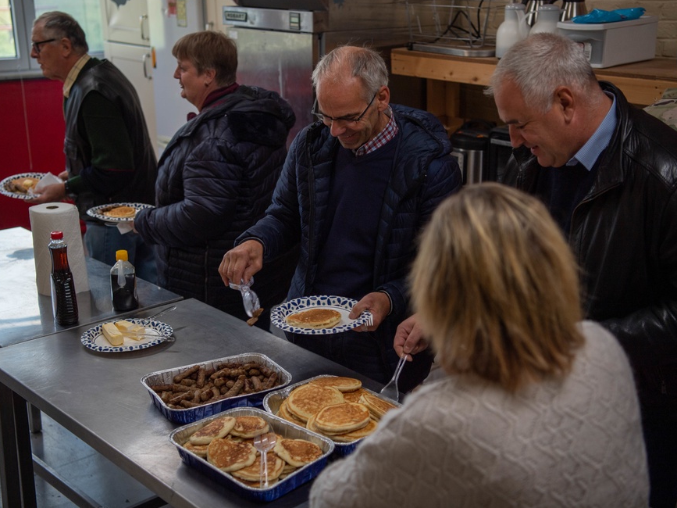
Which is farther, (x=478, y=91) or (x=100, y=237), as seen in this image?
(x=478, y=91)

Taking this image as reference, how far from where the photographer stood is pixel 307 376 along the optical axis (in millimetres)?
2218

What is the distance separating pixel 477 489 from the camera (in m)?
1.14

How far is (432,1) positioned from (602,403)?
166 inches

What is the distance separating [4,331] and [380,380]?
1.29 metres

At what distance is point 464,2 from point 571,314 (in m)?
4.22

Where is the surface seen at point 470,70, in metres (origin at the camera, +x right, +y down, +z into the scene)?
(0.72, -1.00, 4.21)

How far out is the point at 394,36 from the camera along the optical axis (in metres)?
4.84

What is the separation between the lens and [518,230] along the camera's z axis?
1.15 meters

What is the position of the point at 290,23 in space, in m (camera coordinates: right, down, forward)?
(-0.28, -1.36, 4.54)

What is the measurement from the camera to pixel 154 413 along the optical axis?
6.69ft

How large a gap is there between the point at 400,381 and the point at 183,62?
162 centimetres

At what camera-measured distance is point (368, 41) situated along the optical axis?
4685 millimetres

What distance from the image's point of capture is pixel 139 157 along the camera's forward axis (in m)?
3.95

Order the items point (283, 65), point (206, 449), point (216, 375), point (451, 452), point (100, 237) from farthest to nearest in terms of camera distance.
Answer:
point (283, 65) → point (100, 237) → point (216, 375) → point (206, 449) → point (451, 452)

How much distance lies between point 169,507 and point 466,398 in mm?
2091

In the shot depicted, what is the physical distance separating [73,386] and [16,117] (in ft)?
15.9

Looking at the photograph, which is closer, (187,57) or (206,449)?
(206,449)

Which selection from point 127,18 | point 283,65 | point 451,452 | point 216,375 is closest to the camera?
point 451,452

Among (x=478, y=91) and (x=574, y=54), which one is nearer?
(x=574, y=54)

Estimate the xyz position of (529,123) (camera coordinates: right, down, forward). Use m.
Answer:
(0.50, -0.34, 2.02)

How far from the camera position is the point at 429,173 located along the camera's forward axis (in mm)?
2486

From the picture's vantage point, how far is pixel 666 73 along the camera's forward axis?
351 cm
